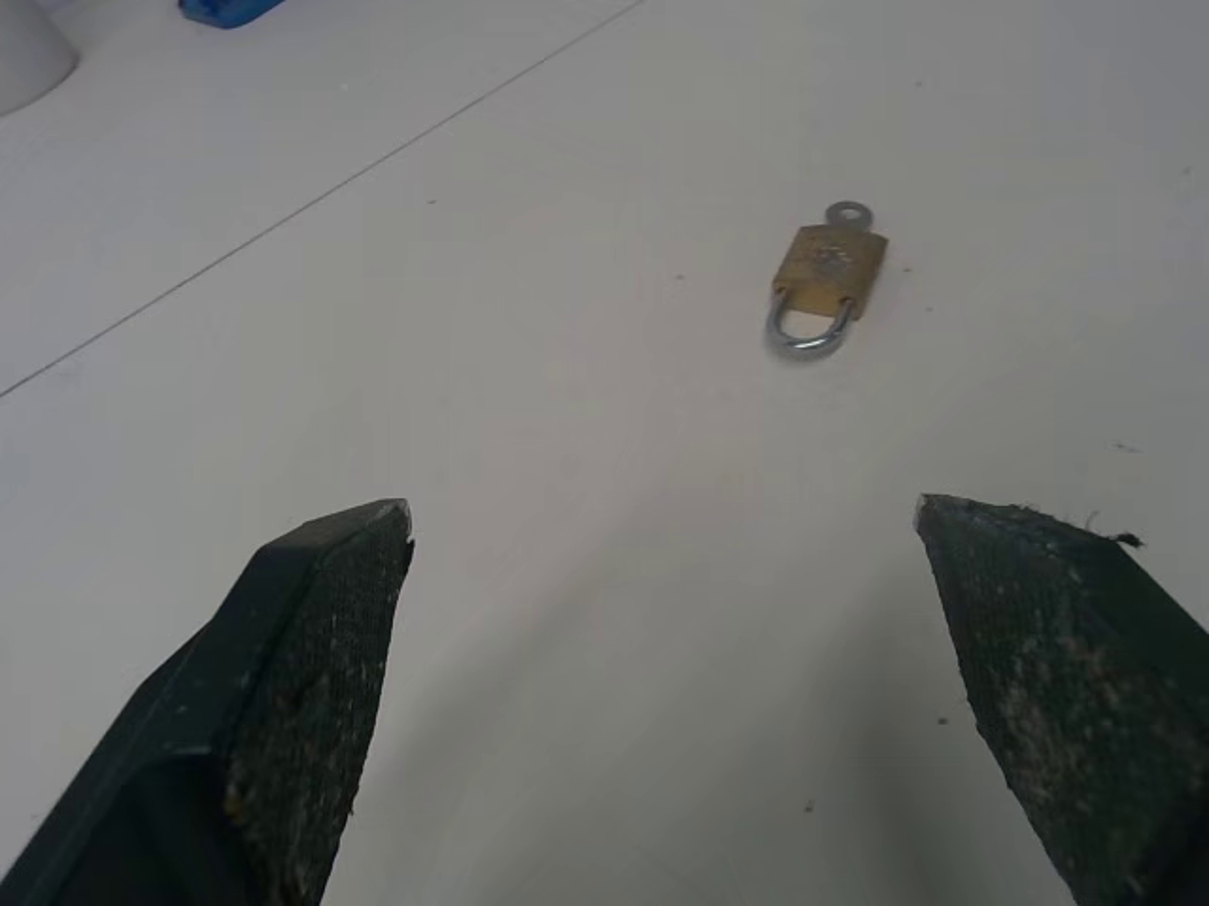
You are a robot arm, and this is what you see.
**The brass padlock near [834, 263] — how wide is it in reality? Answer in meters. Return JSON.**
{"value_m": 0.024}

**how far away is the brass padlock near [834, 263] from the camera in this shot
Answer in meters. Return JSON.**
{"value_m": 0.191}

